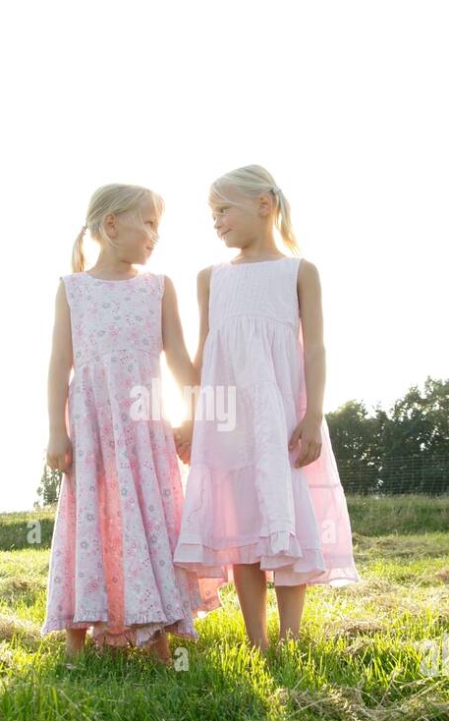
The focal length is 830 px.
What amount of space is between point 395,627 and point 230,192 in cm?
208

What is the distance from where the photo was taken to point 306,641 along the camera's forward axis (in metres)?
3.39

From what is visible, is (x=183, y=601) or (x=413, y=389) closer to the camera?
(x=183, y=601)

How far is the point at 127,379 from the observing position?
141 inches

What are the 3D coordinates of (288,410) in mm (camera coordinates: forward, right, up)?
(3520, 268, -213)

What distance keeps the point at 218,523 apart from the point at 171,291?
1.08m

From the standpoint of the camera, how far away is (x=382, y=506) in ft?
48.4

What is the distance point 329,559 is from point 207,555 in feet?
1.77

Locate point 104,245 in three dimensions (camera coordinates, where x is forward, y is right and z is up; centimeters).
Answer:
(373, -53, 51)

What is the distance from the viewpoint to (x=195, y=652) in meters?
3.26

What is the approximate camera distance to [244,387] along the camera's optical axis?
139 inches

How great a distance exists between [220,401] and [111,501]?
64cm

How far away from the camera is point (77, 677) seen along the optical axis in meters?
2.90

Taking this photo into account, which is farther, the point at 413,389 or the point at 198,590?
the point at 413,389

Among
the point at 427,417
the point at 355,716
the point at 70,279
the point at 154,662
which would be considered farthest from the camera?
the point at 427,417

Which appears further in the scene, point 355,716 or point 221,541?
point 221,541

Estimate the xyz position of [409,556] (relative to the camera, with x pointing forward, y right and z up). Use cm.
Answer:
(831, 186, -198)

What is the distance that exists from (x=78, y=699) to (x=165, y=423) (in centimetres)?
143

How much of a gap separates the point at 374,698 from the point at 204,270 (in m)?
2.04

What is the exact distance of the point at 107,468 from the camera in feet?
11.7

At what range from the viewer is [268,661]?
3.09 meters

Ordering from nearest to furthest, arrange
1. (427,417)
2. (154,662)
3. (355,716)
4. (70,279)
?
(355,716)
(154,662)
(70,279)
(427,417)

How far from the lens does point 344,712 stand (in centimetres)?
237
